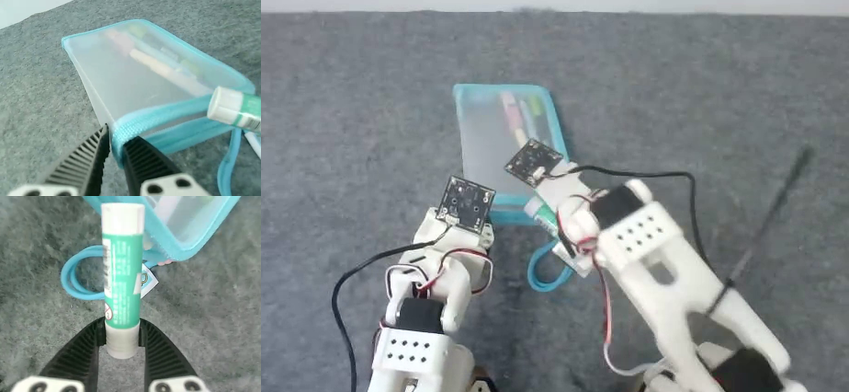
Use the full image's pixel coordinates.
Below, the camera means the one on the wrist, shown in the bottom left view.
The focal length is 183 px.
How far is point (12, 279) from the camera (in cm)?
16.8
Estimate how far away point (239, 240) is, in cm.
16.9
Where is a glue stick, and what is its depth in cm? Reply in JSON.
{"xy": [122, 274], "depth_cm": 9.5}
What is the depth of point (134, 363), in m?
0.201
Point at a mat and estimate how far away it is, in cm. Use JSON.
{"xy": [212, 331], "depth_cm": 19.4}
